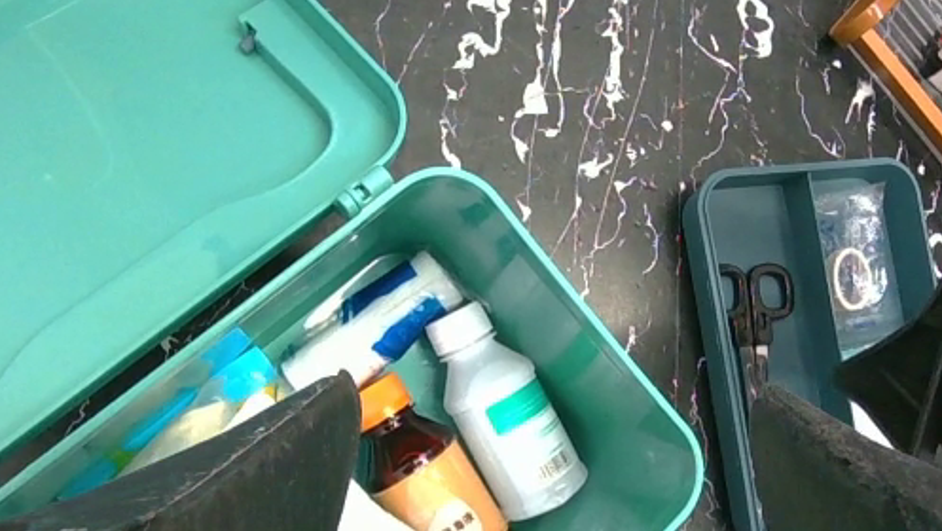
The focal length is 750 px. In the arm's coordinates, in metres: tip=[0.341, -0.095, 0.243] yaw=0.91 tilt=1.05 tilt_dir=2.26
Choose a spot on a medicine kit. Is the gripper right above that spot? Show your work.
Medicine kit: at (175, 110)
Where the gripper would land: (402, 399)
Gap right in the picture ≈ -0.093 m
Gap up in the picture ≈ 0.103 m
Picture right, in the arm's axes = (cos(yaw), sin(yaw)) = (cos(0.91), sin(0.91)) = (0.614, 0.790)
Picture up, in the arm's axes = (-sin(yaw), cos(yaw)) = (-0.790, 0.614)
Move = gap right × picture right + gap up × picture up = -0.093 × (0.614, 0.790) + 0.103 × (-0.790, 0.614) = (-0.138, -0.010) m
Target = tip + move = (0.341, -0.095) + (-0.138, -0.010) = (0.203, -0.105) m
Length of the move = √((-0.138)² + (-0.010)²) = 0.138 m
Lined up (within 0.02 m)? 0.138 ≥ 0.02, so no
